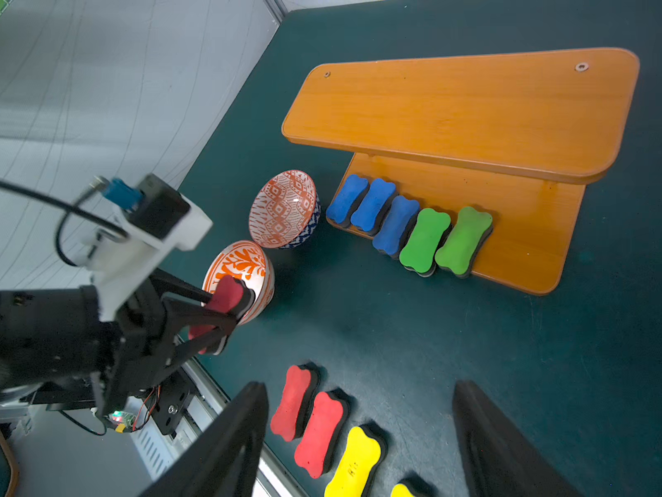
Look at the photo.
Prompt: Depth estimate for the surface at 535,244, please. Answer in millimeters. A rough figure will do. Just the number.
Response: 284

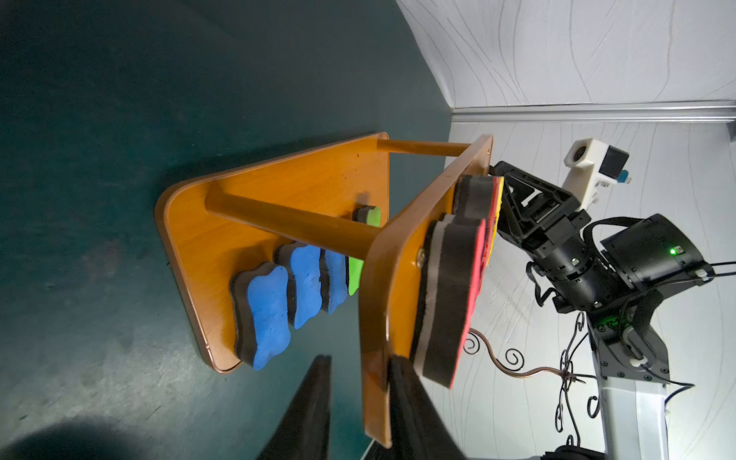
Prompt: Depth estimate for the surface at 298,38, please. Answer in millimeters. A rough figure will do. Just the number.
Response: 208

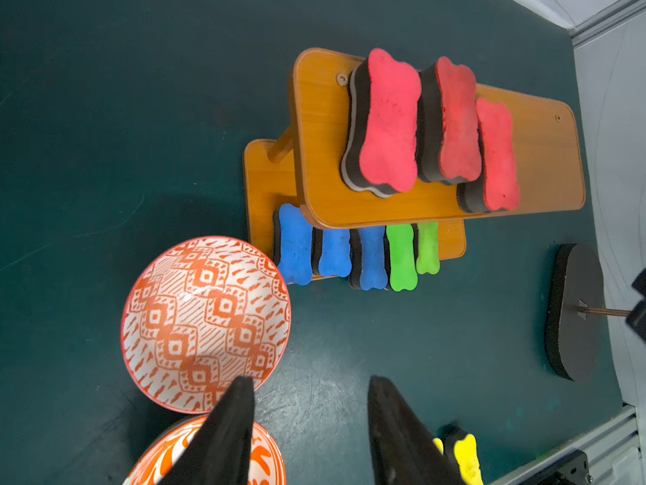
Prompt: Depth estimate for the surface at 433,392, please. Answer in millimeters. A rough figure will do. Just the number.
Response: 368

